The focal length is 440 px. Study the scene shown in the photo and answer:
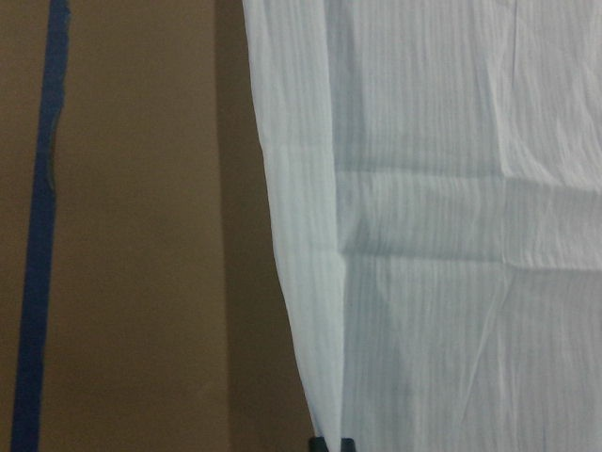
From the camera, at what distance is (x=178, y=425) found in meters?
0.175

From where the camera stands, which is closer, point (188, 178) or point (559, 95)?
point (188, 178)

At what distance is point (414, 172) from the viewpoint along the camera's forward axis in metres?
0.215

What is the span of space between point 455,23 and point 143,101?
17.0 centimetres

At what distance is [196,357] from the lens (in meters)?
0.182

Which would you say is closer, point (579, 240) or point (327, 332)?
point (327, 332)

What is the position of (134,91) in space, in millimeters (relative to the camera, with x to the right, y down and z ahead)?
(-77, -64, 203)

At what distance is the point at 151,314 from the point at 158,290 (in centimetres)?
1.0

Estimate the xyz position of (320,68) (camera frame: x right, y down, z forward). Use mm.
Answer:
(9, -80, 217)

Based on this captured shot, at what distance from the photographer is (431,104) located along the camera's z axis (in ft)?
0.741

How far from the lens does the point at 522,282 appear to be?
8.34 inches

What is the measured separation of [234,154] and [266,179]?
2.0cm

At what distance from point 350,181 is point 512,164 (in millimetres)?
87

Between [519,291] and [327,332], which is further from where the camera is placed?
[519,291]

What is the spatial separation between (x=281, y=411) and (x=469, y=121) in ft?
0.555

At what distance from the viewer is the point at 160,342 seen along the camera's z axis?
7.14 inches

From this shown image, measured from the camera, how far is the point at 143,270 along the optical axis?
0.612ft

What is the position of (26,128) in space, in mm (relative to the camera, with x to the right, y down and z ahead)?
(-121, -44, 192)

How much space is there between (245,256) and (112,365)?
7.0cm

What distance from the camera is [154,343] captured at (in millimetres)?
181

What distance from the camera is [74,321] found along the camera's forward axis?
0.584 ft
